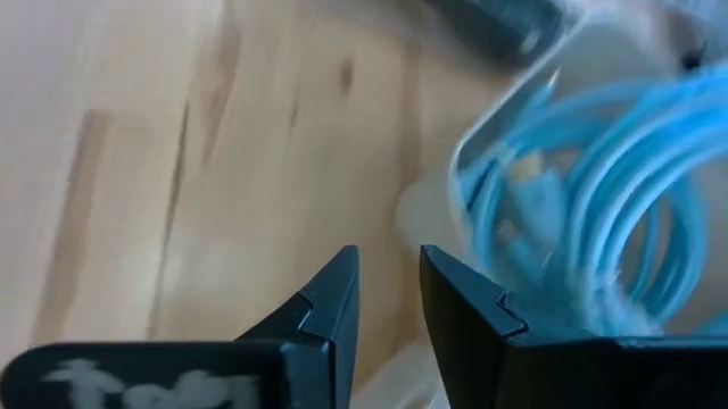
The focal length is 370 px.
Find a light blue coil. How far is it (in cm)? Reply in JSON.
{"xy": [643, 149], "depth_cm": 15.0}
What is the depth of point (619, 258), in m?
0.155
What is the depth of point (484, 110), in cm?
24.0
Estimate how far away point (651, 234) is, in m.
0.201
